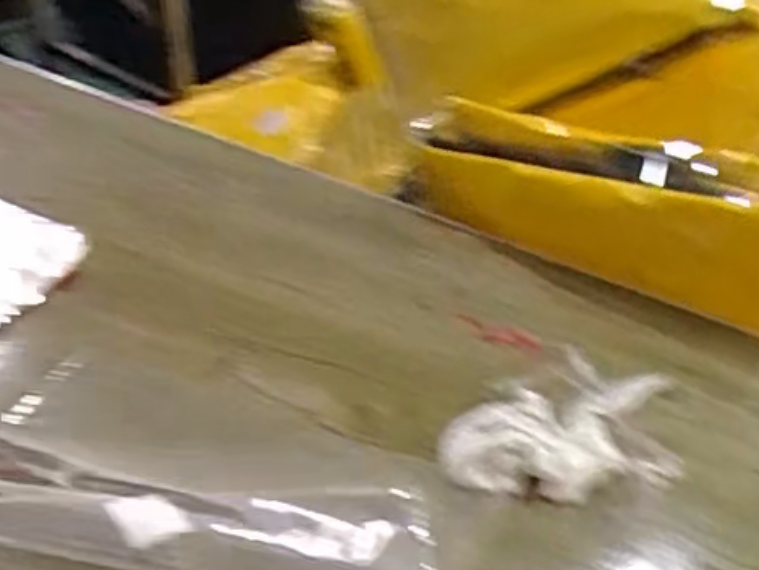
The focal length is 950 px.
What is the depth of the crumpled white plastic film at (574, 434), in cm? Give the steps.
Opposite edges: (448, 478), (674, 454)
True size ≈ 14.4 cm
Size in the image = sqrt((674 - 448)^2 + (478 - 454)^2) = 227 px
Distance = focal length * true size / size in the image = 950 * 14.4 / 227 = 60.3 cm
